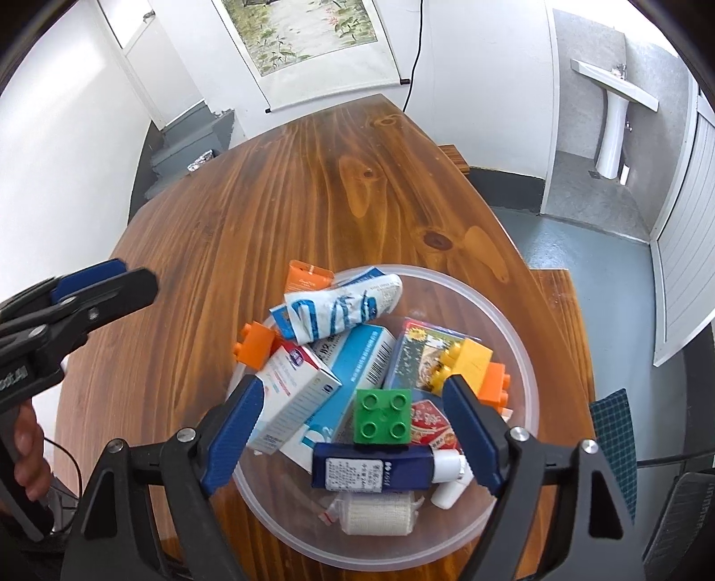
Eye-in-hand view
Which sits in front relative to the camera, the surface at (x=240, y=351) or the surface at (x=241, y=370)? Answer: surface at (x=240, y=351)
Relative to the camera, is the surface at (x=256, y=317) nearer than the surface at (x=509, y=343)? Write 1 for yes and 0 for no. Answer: 0
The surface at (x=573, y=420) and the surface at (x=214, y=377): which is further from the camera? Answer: surface at (x=214, y=377)
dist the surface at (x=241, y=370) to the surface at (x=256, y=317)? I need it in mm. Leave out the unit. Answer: 81
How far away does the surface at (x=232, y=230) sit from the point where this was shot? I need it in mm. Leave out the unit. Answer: 392
